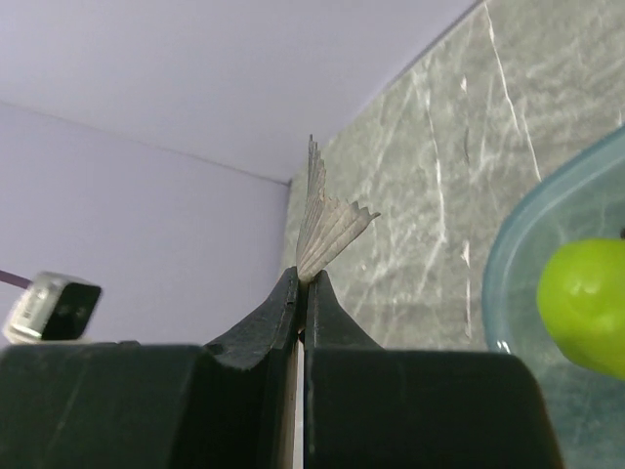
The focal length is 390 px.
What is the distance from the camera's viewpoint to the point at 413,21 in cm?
49.0

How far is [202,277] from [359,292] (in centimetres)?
39.5

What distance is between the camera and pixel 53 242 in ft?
2.229

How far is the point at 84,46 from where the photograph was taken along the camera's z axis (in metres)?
0.571

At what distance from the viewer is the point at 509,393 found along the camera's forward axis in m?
0.031

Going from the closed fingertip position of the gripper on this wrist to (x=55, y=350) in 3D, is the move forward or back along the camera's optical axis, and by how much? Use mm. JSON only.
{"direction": "back", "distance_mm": 115}

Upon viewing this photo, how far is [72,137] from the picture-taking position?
2.421 ft

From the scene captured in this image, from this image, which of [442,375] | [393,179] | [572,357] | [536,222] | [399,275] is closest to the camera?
[442,375]

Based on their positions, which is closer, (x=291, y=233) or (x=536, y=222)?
(x=536, y=222)

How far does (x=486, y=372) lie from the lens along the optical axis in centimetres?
3.2

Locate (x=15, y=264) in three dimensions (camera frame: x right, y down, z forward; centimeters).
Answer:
(-52.0, 5.4, 64.6)

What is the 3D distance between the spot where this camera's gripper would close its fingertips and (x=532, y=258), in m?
0.159

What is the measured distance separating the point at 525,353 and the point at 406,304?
0.493 feet

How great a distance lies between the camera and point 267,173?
893mm

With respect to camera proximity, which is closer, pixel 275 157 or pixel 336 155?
pixel 336 155

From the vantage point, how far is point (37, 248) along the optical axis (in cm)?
66.6

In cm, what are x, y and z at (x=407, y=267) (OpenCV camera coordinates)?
(10.1, 4.0, 44.4)

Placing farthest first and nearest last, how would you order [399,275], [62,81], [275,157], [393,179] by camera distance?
[275,157], [62,81], [393,179], [399,275]

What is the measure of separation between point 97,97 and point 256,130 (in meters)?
0.286

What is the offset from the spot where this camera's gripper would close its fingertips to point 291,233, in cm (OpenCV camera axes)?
(-5.5, -1.7, 66.1)

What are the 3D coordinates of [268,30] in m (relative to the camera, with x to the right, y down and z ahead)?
(-0.071, -0.275, 0.520)

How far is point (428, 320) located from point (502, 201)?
0.457 ft

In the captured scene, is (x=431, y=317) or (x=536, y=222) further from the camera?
(x=431, y=317)

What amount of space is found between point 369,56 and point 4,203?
0.664m

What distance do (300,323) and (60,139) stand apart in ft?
2.688

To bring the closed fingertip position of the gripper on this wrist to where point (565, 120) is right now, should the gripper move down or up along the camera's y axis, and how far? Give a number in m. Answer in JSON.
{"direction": "up", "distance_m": 0.109}

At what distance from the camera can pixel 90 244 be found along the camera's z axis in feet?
2.316
